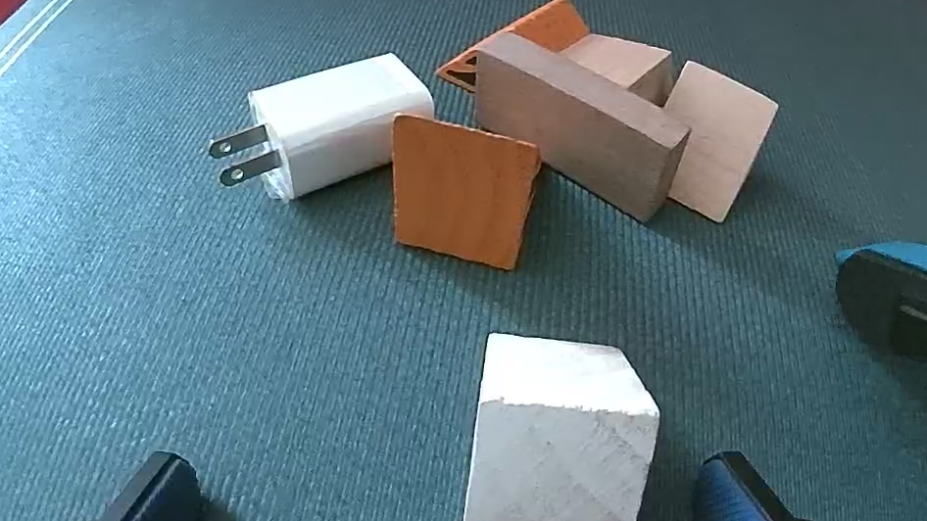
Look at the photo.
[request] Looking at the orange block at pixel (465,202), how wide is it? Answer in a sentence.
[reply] The real-world width of the orange block at pixel (465,202) is close to 3.1 cm.
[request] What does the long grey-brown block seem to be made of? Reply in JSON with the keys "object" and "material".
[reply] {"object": "long grey-brown block", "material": "wood"}
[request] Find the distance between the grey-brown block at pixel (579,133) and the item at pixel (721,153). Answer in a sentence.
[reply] The distance separating the grey-brown block at pixel (579,133) and the item at pixel (721,153) is roughly 4.1 cm.
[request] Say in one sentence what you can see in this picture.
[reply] Several blocks in different colours and a plug-in charger are lying on a dark, ribbed surface.
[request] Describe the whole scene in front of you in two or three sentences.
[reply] A dark blue-green textured surface fills most of the view, with a whitish block close to you at the bottom. Farther back are a white power adapter with two prongs and a cluster of orange, grey-brown and pale tan pieces. A blue and black object is partly visible at the right edge, and dark gripper tips show at the bottom.
